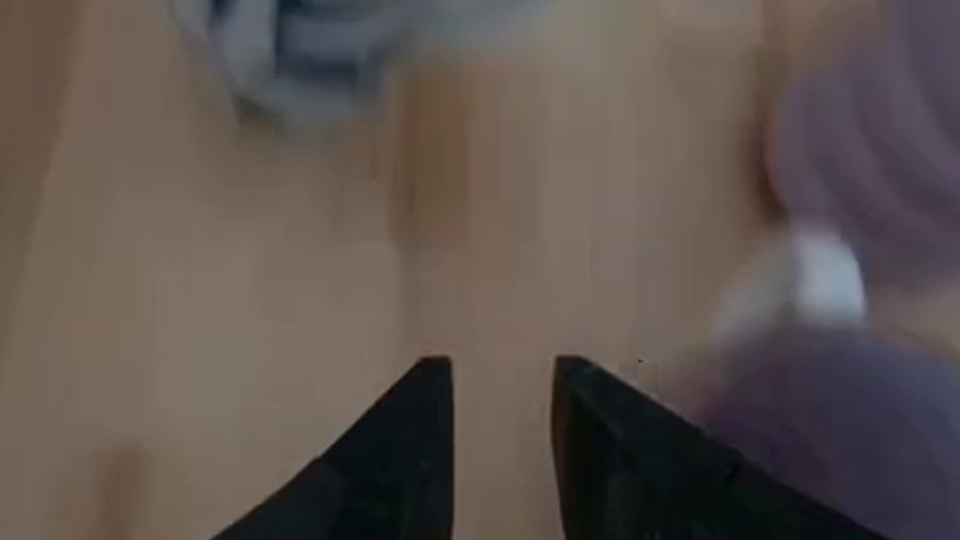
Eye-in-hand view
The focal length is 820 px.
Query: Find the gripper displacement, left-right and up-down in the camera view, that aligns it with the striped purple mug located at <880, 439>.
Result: right by 69 millimetres, down by 26 millimetres
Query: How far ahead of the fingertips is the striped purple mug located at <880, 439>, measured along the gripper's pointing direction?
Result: about 32 millimetres
